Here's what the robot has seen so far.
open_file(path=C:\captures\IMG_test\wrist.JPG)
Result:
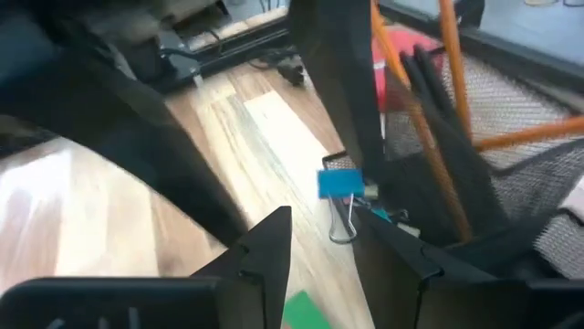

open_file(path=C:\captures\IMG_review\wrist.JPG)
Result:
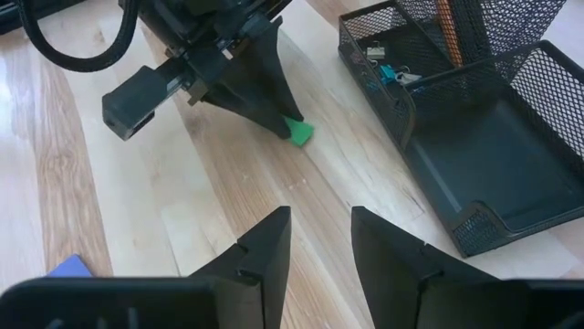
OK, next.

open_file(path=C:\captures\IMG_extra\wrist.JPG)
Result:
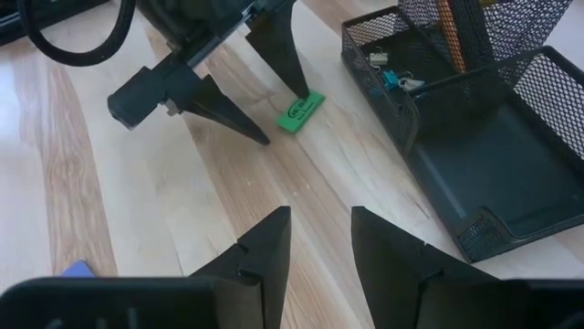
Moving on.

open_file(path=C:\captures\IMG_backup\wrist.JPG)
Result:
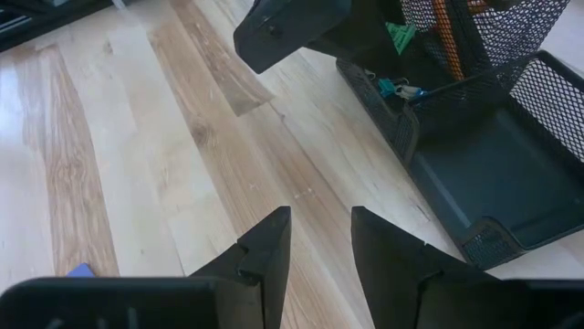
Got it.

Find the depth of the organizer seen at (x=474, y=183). 20.8 centimeters.
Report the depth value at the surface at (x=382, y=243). 7.7 centimeters.
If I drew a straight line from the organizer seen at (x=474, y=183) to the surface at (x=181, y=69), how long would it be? 29.6 centimeters.
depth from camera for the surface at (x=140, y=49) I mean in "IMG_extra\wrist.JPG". 33.8 centimeters.
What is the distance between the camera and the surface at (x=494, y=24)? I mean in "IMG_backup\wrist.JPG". 20.0 centimeters.
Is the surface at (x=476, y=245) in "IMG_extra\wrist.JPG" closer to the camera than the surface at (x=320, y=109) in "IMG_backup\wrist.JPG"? Yes.
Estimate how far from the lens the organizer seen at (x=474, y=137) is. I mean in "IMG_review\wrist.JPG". 21.9 centimeters.
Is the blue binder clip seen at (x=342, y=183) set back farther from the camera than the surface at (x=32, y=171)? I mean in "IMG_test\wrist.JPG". No.
